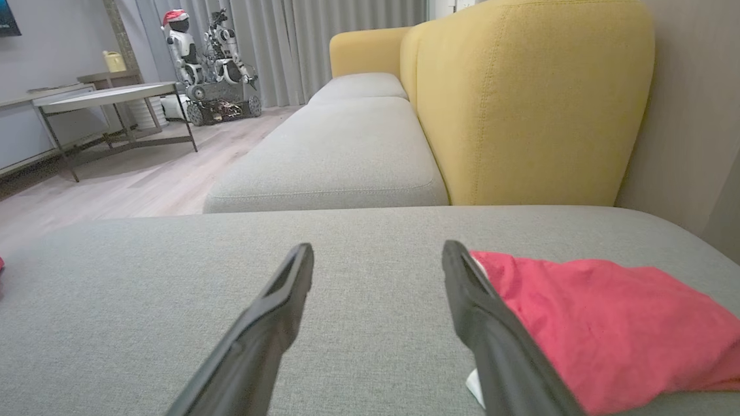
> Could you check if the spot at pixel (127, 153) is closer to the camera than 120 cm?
no
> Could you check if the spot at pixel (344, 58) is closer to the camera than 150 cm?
no
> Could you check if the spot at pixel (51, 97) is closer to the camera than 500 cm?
yes
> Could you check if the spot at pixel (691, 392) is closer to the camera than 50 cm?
yes
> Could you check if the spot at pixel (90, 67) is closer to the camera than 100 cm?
no
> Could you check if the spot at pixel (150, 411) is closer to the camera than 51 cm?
yes
